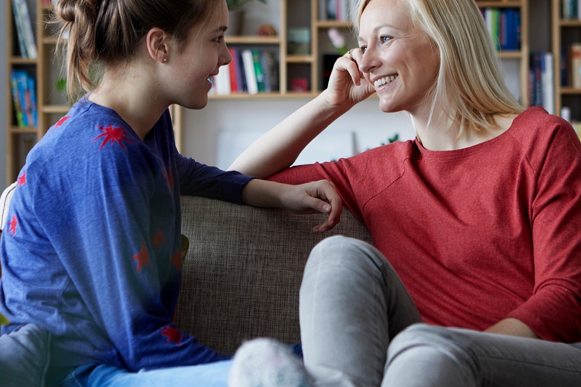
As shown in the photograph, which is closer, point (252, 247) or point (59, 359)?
point (59, 359)

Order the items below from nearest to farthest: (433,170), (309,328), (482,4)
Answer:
(309,328) → (433,170) → (482,4)

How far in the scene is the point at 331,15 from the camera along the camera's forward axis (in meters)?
4.27

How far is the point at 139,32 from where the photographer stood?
4.18 ft

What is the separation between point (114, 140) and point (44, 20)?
3375mm

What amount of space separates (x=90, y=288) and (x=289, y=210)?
540 millimetres

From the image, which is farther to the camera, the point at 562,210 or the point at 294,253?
the point at 294,253

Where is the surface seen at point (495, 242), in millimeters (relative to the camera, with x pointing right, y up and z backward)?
(381, -92, -1330)

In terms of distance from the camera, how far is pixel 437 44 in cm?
150

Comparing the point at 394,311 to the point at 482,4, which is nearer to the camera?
the point at 394,311

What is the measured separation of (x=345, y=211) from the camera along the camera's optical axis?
1.59 metres

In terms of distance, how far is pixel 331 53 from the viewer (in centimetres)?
437

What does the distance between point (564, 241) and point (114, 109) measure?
2.62 ft

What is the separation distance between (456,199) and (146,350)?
2.21ft

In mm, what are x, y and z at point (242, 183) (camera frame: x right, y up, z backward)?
(-106, 21, -1588)

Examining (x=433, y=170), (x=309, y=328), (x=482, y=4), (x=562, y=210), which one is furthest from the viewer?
(x=482, y=4)

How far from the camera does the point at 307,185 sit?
60.0 inches

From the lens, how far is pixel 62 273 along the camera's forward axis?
3.79 ft

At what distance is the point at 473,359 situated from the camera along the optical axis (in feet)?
3.01

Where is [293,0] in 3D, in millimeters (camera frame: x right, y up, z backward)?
(20, 1178, -4390)

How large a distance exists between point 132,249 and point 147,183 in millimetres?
115

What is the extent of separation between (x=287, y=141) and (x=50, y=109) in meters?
2.91

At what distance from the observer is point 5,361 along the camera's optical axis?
3.49ft
